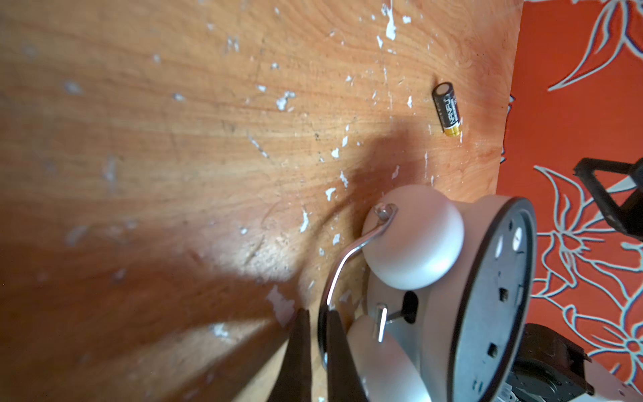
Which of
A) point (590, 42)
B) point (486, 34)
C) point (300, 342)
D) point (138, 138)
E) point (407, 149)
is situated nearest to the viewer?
point (138, 138)

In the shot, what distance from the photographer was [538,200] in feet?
1.811

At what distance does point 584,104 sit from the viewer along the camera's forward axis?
0.476 meters

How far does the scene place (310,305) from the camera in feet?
0.335

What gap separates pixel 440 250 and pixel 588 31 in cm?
69.0

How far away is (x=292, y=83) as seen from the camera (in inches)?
3.12

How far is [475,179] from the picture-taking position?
1.124ft

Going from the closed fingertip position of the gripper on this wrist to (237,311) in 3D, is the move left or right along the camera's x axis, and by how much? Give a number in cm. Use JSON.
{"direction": "left", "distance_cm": 3.0}

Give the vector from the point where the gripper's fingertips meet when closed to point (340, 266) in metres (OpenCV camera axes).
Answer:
(0.007, -0.021, 0.005)

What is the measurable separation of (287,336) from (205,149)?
0.250ft

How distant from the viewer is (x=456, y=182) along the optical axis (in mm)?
263

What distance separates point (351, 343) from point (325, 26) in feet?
0.438

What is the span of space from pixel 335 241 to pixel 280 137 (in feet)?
0.178

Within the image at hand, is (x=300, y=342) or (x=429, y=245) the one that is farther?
(x=429, y=245)

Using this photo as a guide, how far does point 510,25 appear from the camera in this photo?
1.267 ft

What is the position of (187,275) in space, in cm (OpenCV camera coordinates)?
(-3.8, 2.1, 6.2)

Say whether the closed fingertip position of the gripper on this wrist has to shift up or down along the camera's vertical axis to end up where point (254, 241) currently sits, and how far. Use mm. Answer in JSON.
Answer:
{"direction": "up", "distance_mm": 36}

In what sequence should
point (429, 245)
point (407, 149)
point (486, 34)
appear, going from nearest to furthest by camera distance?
point (429, 245)
point (407, 149)
point (486, 34)

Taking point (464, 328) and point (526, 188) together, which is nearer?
point (464, 328)

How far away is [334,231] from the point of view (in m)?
0.108

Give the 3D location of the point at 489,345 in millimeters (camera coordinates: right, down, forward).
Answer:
(90, 78, 123)

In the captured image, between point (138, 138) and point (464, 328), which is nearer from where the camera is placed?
point (138, 138)

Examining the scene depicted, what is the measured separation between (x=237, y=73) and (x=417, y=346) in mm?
130

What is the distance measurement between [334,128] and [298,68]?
0.027 m

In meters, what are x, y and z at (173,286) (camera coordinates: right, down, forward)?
(-0.041, 0.023, 0.060)

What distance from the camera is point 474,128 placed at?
0.961ft

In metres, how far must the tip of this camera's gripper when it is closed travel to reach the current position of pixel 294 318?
0.013
